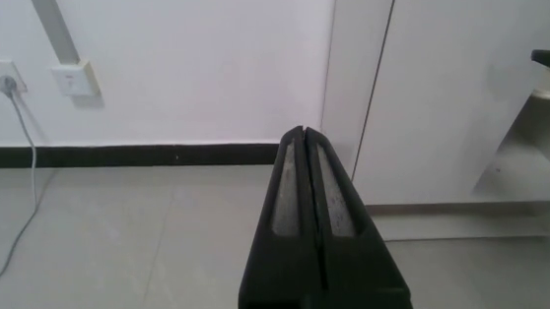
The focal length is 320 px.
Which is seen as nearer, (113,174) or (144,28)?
(144,28)

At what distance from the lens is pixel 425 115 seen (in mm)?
540

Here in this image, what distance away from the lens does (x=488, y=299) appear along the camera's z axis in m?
0.703

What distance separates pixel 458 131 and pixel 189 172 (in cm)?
68.2

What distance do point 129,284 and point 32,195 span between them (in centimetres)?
41.0

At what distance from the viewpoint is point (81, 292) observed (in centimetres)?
67.8

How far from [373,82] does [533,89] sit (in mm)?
280

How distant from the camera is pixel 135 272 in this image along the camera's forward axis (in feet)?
2.341

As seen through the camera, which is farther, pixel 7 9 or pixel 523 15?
pixel 7 9

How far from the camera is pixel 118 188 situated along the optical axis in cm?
87.3

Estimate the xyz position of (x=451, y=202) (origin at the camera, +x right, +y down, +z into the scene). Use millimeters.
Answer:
(393, 106, 705)

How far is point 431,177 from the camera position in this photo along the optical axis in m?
0.645

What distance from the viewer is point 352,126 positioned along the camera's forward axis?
0.567 m

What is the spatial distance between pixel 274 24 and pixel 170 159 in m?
0.472

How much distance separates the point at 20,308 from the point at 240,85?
2.184 feet

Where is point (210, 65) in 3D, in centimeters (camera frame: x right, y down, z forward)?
(-15.4, -21.2, 76.0)

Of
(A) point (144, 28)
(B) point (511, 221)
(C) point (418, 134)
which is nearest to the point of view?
(C) point (418, 134)

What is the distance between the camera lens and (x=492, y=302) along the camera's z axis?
698mm

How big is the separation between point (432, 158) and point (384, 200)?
0.134 metres

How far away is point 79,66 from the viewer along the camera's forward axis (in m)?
0.720

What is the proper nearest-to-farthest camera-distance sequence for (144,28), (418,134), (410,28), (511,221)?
(410,28) < (418,134) < (144,28) < (511,221)

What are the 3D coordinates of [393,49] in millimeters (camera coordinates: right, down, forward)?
(170, -151, 455)
